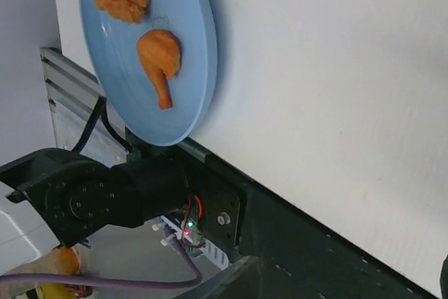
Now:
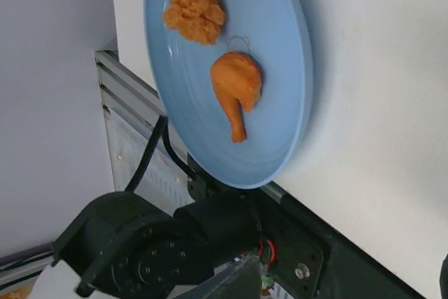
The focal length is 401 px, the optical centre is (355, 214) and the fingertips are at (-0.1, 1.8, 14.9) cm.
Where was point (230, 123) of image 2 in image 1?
[157, 92]
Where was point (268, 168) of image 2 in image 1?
[187, 127]
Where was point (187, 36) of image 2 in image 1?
[115, 16]
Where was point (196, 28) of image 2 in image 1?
[122, 8]
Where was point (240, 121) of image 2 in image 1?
[165, 90]
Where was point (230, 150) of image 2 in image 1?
[157, 116]
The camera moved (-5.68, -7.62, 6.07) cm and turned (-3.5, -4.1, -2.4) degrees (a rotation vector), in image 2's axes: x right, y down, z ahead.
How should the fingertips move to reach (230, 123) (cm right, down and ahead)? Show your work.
Same point in image 1: (157, 92)
Lens distortion: small
With the camera's turn undone = (157, 92) rotated by (3.5, 4.1, 2.4) degrees = (193, 61)
Disparity in y = 61 - 123 = -62 px
Pixels from centre = 61 - 214 = -153 px
Depth = (focal length · move down - pixels from centre · move ahead) / disparity = (401 · (-7.62) - (-153) · 6.07) / (-62) = (-3055.62 - (-928.71)) / (-62) = -2126.91 / (-62) = 34.3 cm
Right of the camera = (x - centre x) · depth / focal length = (230 - 355) · 34.3 / 401 = -10.7 cm
Down from the camera = (y - centre y) · depth / focal length = (123 - 214) · 34.3 / 401 = -7.8 cm
From the fingertips = (right, down, depth) - fingertips = (-10.7, -7.8, 34.3) - (-0.1, 1.8, 14.9) = (-10.6, -9.6, 19.4) cm
Between the fingers? no
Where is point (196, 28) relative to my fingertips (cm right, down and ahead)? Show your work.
Same point in image 1: (122, 8)
Lens distortion: small
With the camera's turn undone = (122, 8) rotated by (3.5, 4.1, 2.4) degrees = (161, -25)
Disparity in y = -25 - 28 = -53 px
Pixels from centre = -25 - 214 = -239 px
Depth = (focal length · move down - pixels from centre · move ahead) / disparity = (401 · (-7.62) - (-239) · 6.07) / (-53) = (-3055.62 - (-1450.73)) / (-53) = -1604.89 / (-53) = 30.3 cm
Right of the camera ≈ -12.1 cm
Down from the camera ≈ -14.3 cm
From the fingertips = (right, down, depth) - fingertips = (-12.1, -14.3, 30.3) - (-0.1, 1.8, 14.9) = (-12.0, -16.1, 15.4) cm
Between the fingers? no
